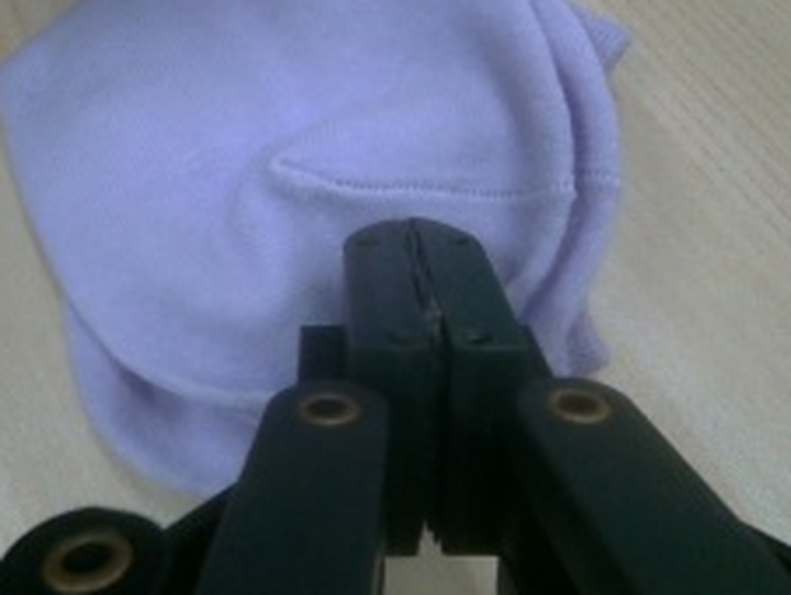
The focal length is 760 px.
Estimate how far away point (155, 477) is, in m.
0.105
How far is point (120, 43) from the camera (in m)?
0.136
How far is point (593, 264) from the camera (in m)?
0.115
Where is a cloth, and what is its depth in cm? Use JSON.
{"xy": [327, 75], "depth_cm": 11.7}
